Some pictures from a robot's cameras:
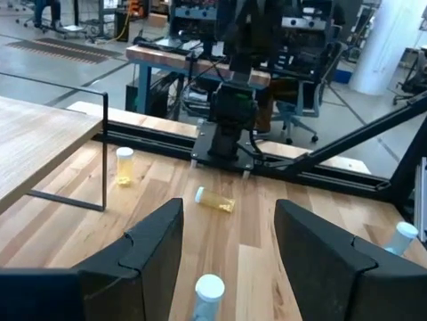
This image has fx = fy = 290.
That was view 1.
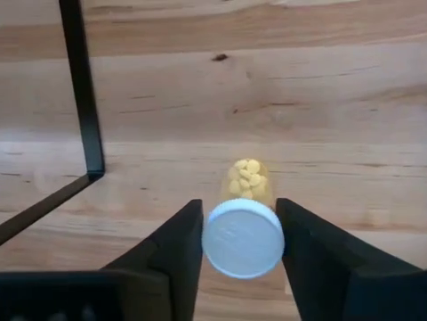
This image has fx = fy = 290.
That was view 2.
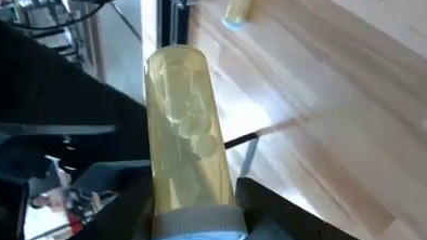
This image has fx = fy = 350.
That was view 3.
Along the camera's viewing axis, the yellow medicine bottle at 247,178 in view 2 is 11 centimeters out.
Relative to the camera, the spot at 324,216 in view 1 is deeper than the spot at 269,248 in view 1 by 9 centimeters.
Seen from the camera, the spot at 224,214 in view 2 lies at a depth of 9 centimeters.
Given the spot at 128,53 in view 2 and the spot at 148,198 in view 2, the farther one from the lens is the spot at 148,198 in view 2.
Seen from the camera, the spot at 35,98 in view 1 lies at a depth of 260 centimeters.
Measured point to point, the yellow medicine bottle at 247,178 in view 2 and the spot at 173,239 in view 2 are 5 centimeters apart.
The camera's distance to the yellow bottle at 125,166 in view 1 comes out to 47 centimeters.
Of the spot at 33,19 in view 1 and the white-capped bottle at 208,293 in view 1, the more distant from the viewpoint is the spot at 33,19 in view 1.
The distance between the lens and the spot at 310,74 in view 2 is 13 centimeters.
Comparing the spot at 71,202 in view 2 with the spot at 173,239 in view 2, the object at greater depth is the spot at 71,202 in view 2.
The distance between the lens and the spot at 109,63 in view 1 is 387 centimeters.
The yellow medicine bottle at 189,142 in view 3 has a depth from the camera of 10 centimeters.
